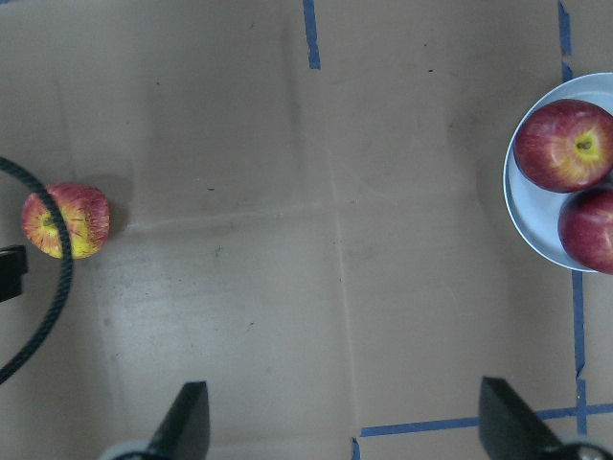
(1) whats the distance gripper tips -> the plate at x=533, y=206
I need it in centimeters. A rough figure will do.
Solution: 34 cm
(2) How far does the apple at x=562, y=148 sit from the gripper fingertips? I need it in centimeters. A rough figure will do.
Solution: 30 cm
